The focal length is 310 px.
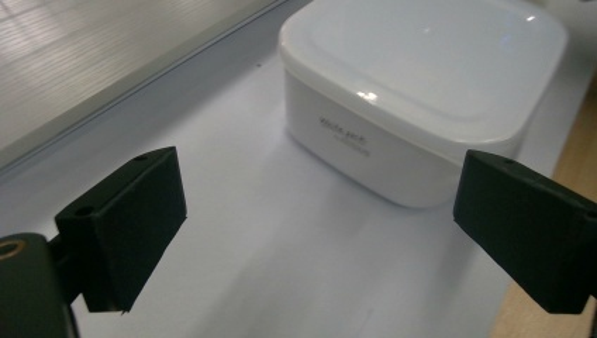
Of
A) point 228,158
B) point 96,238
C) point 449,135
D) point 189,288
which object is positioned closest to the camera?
point 96,238

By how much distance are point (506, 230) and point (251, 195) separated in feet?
0.38

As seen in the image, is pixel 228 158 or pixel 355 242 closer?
pixel 355 242

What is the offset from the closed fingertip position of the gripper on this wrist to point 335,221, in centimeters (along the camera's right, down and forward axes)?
(0.9, 2.1, 4.5)

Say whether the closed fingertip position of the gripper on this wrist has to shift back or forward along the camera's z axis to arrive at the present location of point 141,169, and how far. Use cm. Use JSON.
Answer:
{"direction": "back", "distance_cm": 3.1}

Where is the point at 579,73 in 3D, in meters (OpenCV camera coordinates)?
(0.220, -0.074, 0.236)

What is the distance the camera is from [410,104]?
0.399 feet

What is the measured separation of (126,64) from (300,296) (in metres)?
0.18

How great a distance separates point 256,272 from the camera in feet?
0.46

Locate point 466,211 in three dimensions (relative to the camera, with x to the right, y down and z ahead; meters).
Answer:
(0.050, 0.013, 0.090)

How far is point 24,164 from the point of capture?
0.17 m

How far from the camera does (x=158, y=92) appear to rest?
0.669 ft

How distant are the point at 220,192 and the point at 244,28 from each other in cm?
15.2

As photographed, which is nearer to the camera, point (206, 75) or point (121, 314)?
point (121, 314)

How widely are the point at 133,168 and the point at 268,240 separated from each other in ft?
0.27

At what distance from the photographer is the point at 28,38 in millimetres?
208

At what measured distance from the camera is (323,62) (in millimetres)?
134

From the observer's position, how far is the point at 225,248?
146 millimetres

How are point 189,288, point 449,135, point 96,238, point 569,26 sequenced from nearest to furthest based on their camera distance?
point 96,238 < point 449,135 < point 189,288 < point 569,26

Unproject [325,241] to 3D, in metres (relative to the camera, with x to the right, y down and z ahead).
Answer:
(0.014, 0.036, 0.151)

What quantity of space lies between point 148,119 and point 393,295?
0.17 m

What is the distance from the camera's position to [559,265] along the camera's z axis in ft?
0.21

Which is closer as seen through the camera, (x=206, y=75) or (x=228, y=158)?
(x=228, y=158)

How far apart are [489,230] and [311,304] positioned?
81 millimetres

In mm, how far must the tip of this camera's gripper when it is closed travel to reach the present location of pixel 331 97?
44

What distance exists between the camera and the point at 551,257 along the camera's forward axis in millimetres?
65

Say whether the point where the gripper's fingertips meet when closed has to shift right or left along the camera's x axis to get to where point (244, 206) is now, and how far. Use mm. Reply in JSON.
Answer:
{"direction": "left", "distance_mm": 38}
